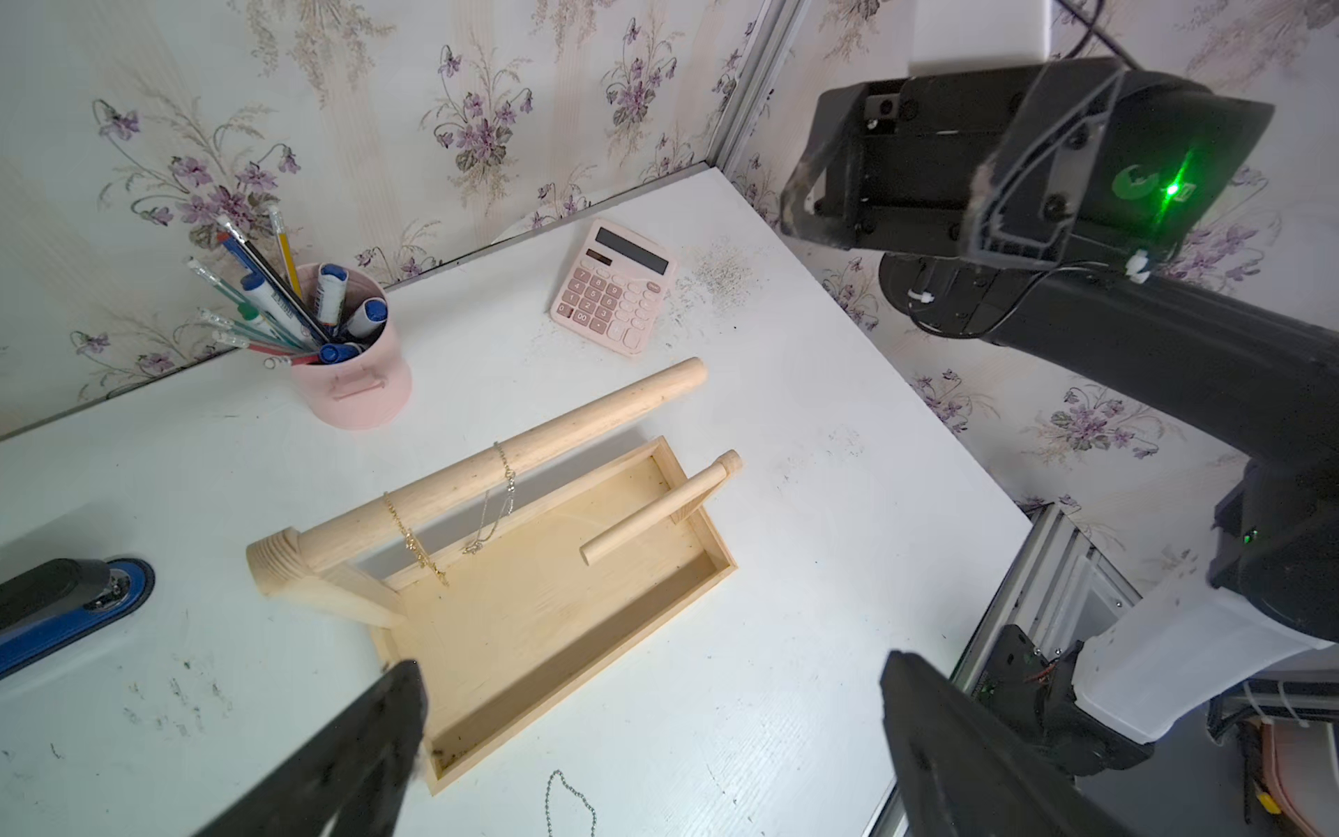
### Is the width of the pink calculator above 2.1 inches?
Yes.

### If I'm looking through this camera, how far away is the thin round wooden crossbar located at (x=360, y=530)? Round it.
8 inches.

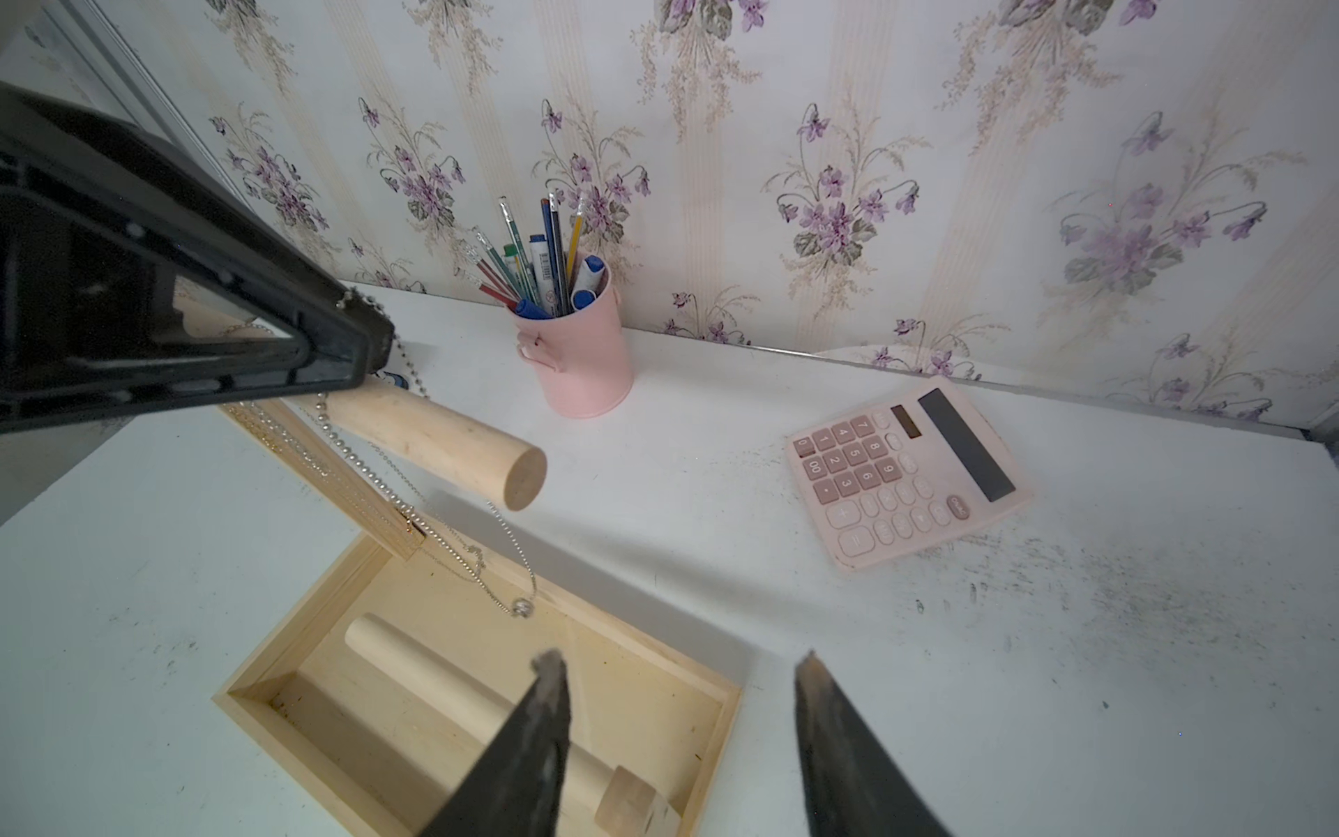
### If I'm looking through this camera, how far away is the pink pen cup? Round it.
15 inches.

